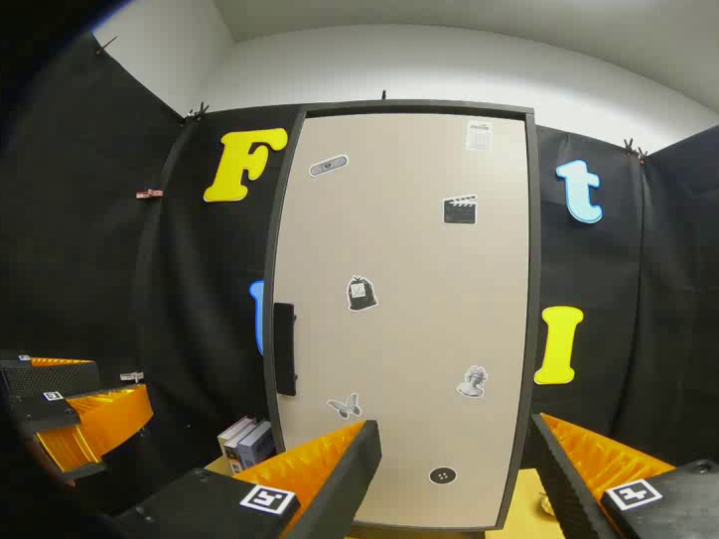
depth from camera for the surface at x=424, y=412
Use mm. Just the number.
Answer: 349
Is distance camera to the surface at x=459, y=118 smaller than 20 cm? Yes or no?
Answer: no
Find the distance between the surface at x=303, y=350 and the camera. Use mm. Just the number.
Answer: 395
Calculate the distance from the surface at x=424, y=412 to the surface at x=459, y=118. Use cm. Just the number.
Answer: 44.6
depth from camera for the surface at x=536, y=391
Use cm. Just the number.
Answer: 84.2
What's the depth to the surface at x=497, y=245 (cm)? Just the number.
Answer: 35.2
